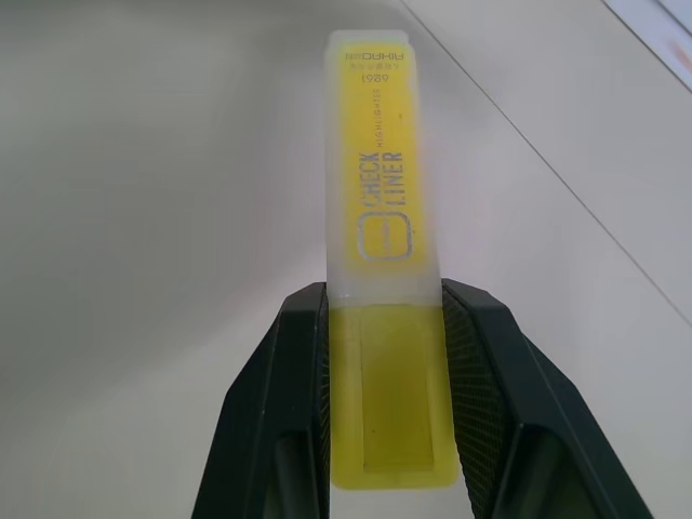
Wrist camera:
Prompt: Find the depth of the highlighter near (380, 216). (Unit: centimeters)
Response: Approximately 9.4 cm.

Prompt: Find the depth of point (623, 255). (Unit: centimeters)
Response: Approximately 24.3 cm.

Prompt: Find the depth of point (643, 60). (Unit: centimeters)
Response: Approximately 34.4 cm.

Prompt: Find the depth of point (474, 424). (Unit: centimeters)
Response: Approximately 6.9 cm.

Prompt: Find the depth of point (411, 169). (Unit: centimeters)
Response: Approximately 9.9 cm.

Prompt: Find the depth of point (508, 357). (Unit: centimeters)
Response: Approximately 6.5 cm.

